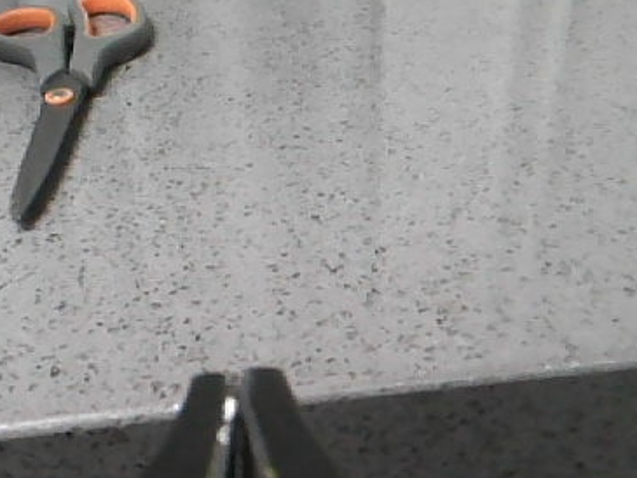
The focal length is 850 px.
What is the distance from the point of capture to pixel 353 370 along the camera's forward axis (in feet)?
0.695

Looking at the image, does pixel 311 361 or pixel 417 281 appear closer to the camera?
pixel 311 361

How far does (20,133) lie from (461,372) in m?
0.199

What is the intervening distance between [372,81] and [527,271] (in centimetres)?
13.3

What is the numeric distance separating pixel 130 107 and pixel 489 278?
167 mm

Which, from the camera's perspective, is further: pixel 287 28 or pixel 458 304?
pixel 287 28

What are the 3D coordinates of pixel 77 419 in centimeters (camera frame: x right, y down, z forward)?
(-5.7, 4.3, 20.0)

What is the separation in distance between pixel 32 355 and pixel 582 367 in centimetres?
13.7

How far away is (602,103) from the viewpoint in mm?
325

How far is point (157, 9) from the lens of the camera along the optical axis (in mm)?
430

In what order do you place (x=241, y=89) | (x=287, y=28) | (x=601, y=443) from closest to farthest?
1. (x=601, y=443)
2. (x=241, y=89)
3. (x=287, y=28)

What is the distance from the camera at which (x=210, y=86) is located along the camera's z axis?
349mm

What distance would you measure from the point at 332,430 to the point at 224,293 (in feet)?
0.163

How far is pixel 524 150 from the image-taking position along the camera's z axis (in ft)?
0.979

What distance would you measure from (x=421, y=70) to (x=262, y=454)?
28.5 centimetres

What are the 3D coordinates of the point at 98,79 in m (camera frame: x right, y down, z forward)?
(-0.092, -0.067, 0.351)

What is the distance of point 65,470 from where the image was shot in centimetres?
20.4

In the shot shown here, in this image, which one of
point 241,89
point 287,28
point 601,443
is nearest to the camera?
point 601,443

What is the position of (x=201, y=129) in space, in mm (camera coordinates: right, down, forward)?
(-44, -41, 319)

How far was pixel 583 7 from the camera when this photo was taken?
1.332 ft

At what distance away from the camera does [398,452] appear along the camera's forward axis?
0.716 feet

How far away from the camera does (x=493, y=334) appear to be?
0.732 ft

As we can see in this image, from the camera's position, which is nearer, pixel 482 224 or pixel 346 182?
pixel 482 224
